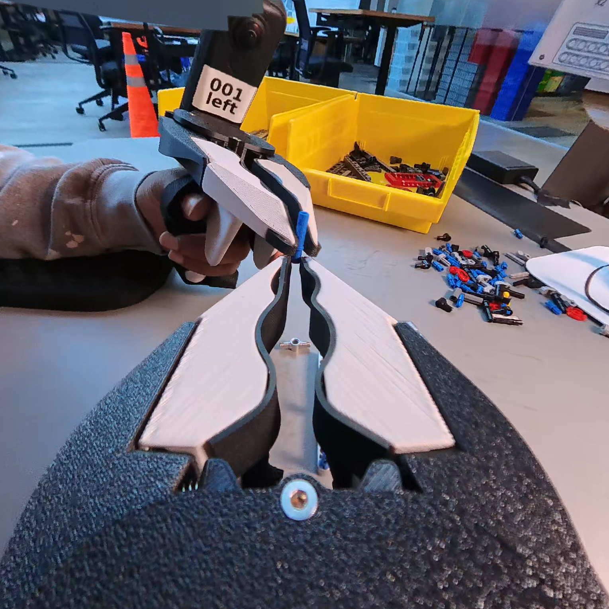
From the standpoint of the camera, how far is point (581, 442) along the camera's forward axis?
216 millimetres

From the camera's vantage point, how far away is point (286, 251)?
0.144 metres

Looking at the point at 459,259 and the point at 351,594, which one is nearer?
the point at 351,594

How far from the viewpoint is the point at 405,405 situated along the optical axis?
0.241 feet

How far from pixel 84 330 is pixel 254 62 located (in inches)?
9.28

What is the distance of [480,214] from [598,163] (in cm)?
207.1

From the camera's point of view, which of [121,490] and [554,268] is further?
[554,268]

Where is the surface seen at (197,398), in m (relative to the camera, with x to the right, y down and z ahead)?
(-0.025, 0.021, 0.074)

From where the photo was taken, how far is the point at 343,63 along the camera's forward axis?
306.0 cm

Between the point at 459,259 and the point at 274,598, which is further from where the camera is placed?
the point at 459,259

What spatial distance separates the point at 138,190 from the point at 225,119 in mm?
88

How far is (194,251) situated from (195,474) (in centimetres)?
19.4

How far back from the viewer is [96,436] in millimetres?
65

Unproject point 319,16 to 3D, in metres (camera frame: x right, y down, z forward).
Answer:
(0.156, -3.074, 3.322)

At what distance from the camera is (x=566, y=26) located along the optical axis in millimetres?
272

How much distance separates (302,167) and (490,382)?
1.179ft

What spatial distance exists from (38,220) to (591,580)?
37.1 centimetres

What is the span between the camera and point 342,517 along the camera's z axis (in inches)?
2.00

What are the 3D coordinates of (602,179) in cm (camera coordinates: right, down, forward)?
(182.4, -77.2, 197.6)

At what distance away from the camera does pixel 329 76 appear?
10.353ft

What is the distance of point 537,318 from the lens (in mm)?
307
